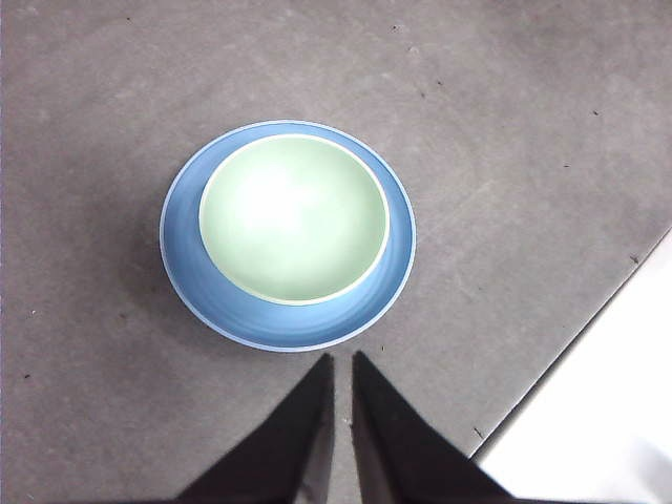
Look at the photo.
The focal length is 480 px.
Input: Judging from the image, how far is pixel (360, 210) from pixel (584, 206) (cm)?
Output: 22.1 centimeters.
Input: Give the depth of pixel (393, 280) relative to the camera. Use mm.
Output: 383 millimeters.
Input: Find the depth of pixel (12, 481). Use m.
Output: 0.312 meters.
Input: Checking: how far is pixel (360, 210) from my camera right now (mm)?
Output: 384 millimeters.
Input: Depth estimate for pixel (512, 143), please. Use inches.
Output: 18.3 inches.
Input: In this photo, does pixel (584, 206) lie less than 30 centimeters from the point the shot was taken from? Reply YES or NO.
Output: NO.
